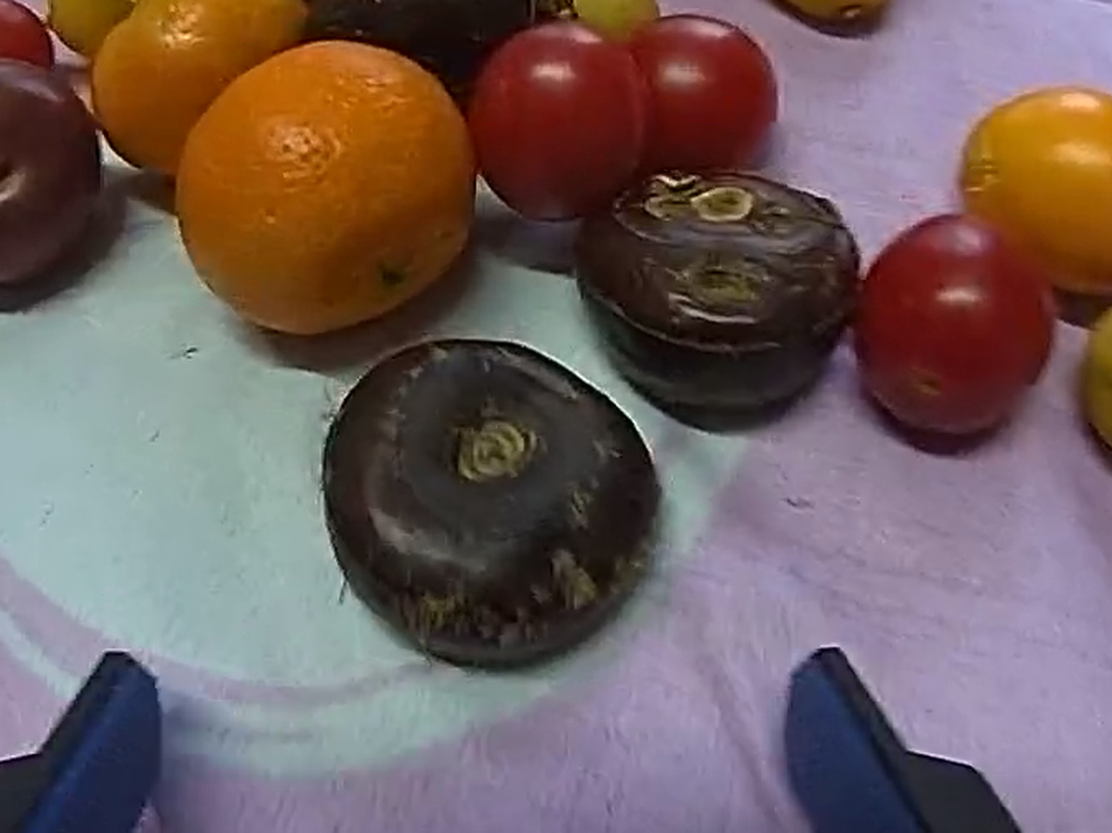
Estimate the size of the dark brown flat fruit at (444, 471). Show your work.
True size ≈ 4.4 cm
Endpoints: (348, 394), (618, 610)
Apparent size = √((618 − 348)² + (610 − 394)²) = 346 px
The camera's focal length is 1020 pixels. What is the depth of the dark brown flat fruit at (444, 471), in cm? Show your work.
Depth = focal length × true size / apparent size = 1020 × 4.4 / 346 = 13.0 cm
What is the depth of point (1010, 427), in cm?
14.0
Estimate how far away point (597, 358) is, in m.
0.155
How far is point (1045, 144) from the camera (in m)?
0.139
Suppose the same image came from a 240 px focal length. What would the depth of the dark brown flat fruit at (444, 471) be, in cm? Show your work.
Depth = focal length × true size / apparent size = 240 × 4.4 / 346 = 3.1 cm
